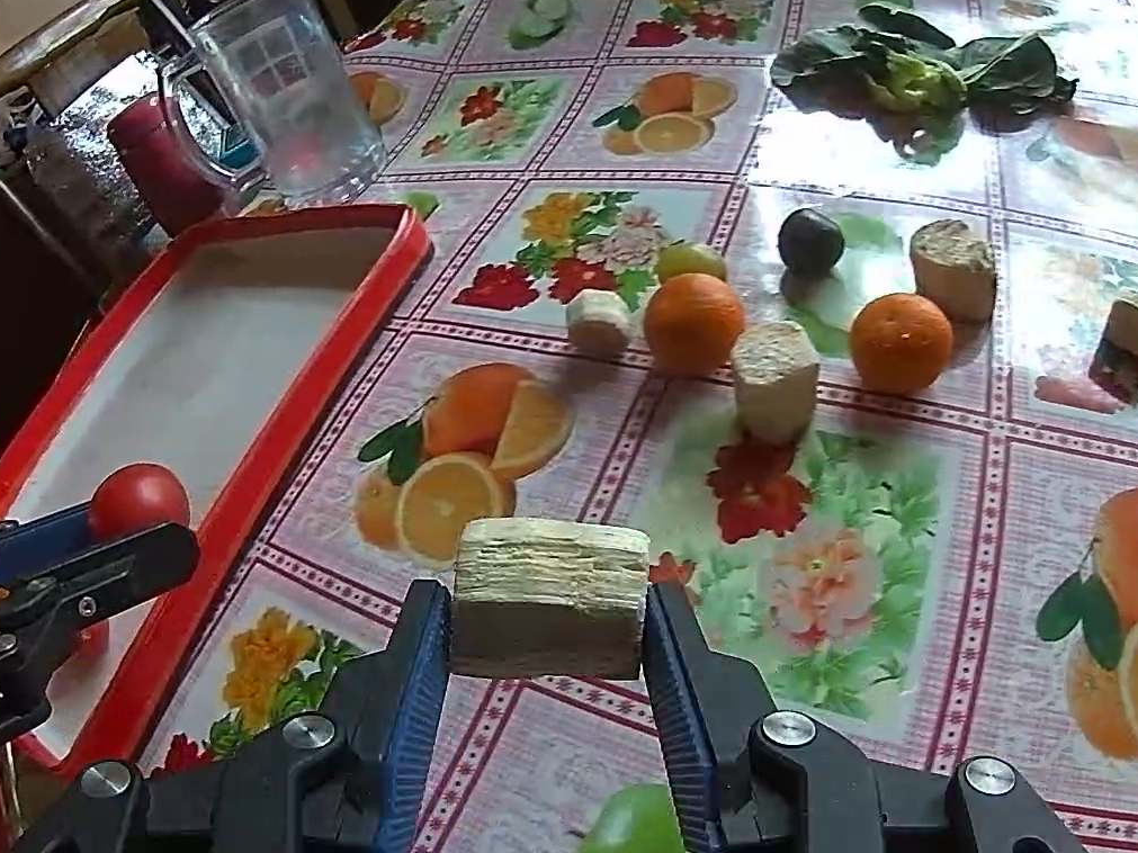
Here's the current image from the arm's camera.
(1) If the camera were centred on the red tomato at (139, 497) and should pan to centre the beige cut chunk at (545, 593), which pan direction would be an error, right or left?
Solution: left
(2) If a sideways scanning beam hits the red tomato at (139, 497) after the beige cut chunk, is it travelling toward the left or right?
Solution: left
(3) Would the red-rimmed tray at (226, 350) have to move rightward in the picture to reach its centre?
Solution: yes
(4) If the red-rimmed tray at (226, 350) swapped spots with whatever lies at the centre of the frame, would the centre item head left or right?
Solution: left
